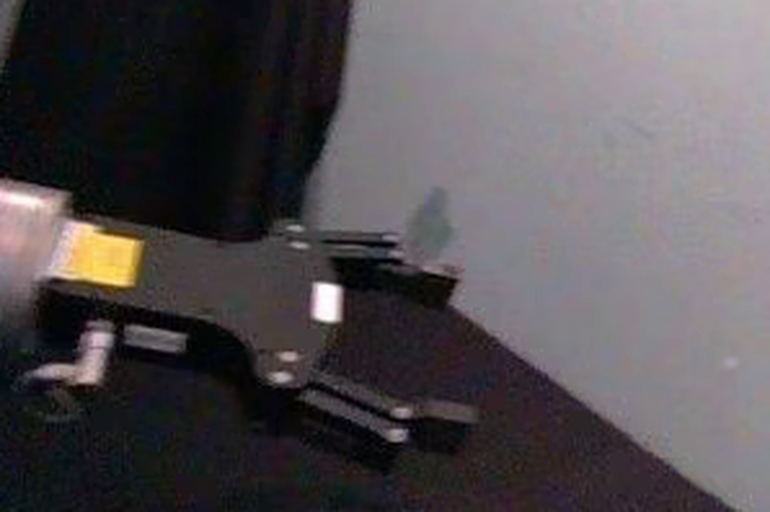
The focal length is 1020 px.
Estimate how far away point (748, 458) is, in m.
0.570
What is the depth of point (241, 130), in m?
0.974
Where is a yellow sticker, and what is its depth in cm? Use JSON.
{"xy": [102, 257], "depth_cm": 34.4}
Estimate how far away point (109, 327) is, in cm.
33.3
